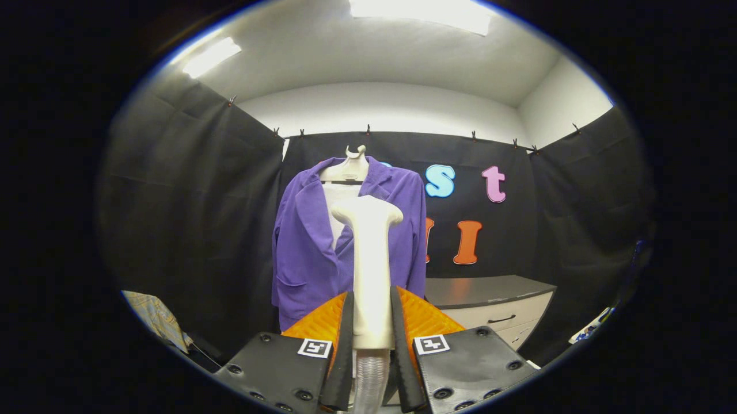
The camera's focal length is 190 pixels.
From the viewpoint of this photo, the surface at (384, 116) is 177 centimetres away.
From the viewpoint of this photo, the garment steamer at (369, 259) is 14 centimetres away.
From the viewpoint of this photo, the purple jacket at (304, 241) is 50 centimetres away.
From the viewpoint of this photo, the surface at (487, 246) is 103 centimetres away.
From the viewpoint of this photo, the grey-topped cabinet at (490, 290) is 53 centimetres away.
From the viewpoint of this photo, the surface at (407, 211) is 49 centimetres away.
